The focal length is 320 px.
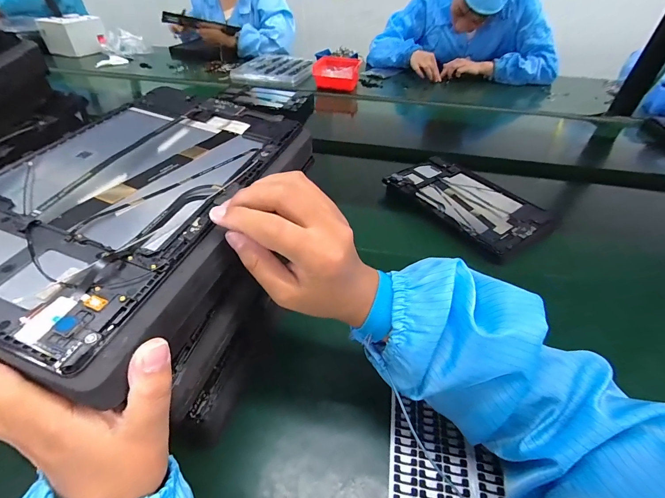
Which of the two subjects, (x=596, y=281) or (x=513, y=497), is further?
(x=596, y=281)

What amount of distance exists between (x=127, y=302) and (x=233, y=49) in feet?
4.205

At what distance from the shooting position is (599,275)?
0.684 m

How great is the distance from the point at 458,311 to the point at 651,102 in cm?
113.1

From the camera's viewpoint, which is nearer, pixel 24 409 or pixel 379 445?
pixel 24 409

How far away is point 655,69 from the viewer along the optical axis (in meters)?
0.782

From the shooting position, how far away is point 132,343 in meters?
0.150

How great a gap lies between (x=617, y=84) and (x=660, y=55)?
223 mm

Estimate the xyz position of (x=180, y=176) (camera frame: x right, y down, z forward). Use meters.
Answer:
(-0.106, -0.051, 0.227)

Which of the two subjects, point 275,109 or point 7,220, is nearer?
point 7,220

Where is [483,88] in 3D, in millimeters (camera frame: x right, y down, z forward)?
(576, -614, 1240)

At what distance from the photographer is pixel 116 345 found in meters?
0.147

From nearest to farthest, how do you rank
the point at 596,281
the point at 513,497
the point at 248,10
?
1. the point at 513,497
2. the point at 596,281
3. the point at 248,10

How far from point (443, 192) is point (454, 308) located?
1.269ft

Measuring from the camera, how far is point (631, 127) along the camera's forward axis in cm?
93.1

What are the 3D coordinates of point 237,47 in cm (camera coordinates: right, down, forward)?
(-33.9, -72.4, 116.2)

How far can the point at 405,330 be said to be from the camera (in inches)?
8.70

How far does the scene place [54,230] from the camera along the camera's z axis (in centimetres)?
18.4

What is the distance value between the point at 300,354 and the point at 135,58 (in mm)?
1324

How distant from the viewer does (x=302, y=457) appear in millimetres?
287

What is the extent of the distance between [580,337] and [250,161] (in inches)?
33.74

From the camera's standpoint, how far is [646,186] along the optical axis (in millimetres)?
720

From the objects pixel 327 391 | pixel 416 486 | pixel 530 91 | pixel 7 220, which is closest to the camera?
pixel 7 220
